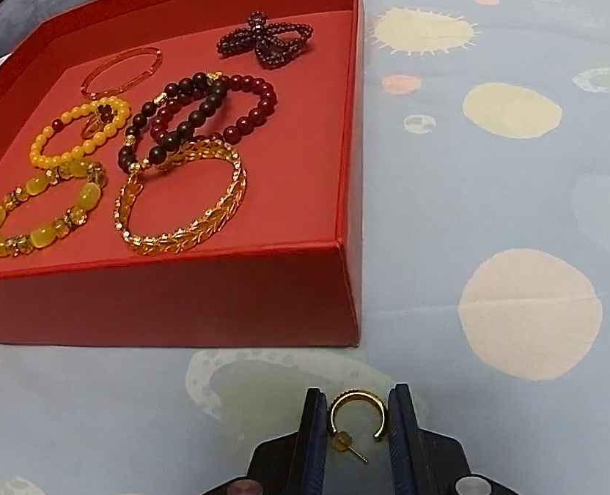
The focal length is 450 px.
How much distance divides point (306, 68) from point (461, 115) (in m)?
0.090

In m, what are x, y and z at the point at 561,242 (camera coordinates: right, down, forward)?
(0.090, -0.003, 0.143)

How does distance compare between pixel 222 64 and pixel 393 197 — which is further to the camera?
pixel 222 64

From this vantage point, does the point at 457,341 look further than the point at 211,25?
No

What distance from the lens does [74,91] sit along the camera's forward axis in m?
0.283

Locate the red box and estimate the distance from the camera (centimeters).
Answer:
[122, 306], 12.2 centimeters

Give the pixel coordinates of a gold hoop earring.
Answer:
(353, 412)

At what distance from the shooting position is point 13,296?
12.2cm

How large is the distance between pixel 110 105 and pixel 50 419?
17.8 centimetres

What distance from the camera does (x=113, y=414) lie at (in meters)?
0.135

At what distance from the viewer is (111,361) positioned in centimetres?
14.7

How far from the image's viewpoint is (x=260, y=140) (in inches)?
7.94

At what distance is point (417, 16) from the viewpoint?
0.857 ft

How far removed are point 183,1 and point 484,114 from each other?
0.216 m

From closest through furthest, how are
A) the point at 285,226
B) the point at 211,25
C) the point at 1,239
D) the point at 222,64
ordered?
the point at 285,226 → the point at 1,239 → the point at 222,64 → the point at 211,25

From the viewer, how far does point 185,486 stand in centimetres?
11.7

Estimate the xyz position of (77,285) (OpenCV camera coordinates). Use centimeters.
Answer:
(-6.3, 0.9, 11.4)

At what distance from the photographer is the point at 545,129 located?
17.9cm

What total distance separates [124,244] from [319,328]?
0.099 meters
